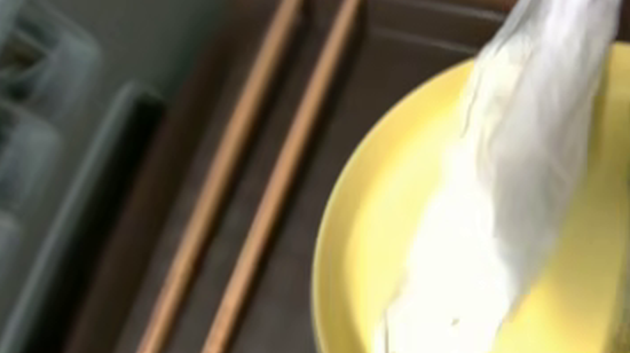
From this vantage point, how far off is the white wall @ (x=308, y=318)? There isn't a white wall in this view.
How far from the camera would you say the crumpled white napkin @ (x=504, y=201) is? Looks like 8.3 in.
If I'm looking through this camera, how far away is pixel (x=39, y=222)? Pixel (x=39, y=222) sits about 9.9 in away.
